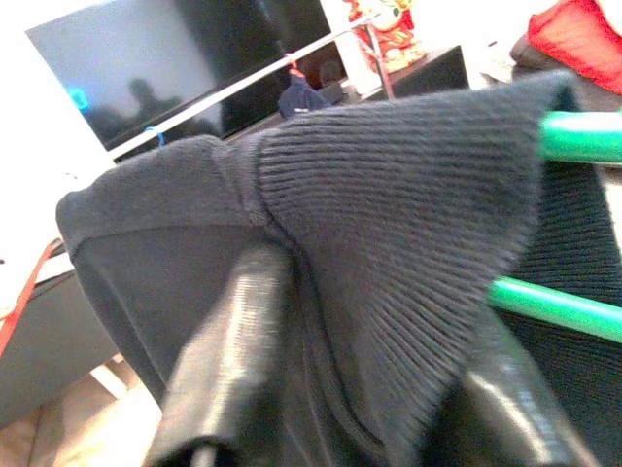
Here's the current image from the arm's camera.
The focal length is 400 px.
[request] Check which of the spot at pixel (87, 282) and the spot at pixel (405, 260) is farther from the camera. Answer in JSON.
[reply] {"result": "spot at pixel (87, 282)"}
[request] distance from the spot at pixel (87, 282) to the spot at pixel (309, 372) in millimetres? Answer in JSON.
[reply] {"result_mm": 94}
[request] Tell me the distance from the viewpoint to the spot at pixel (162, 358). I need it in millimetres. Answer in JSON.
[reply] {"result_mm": 145}
